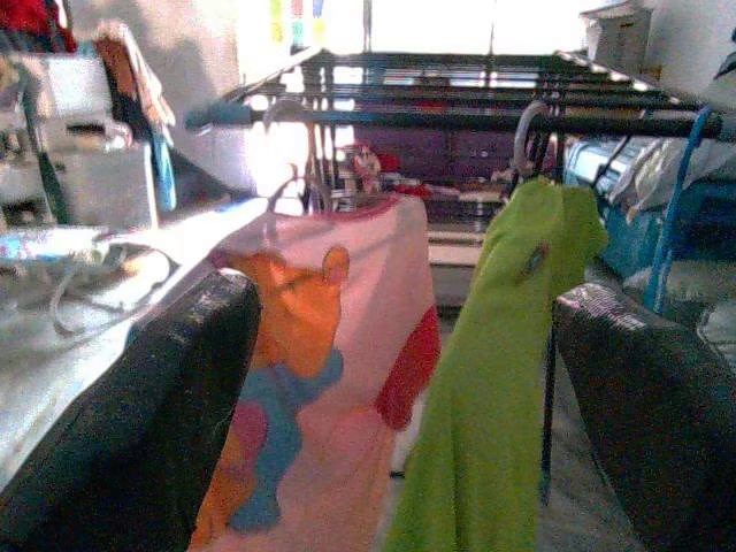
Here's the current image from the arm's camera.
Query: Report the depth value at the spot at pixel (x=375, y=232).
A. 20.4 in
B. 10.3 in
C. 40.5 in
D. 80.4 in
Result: A
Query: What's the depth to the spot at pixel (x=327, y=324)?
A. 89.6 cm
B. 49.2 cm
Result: B
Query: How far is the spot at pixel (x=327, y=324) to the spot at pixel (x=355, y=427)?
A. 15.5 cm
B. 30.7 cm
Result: A
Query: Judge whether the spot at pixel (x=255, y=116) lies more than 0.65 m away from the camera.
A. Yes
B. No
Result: B
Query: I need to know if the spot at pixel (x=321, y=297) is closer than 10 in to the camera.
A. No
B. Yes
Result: A
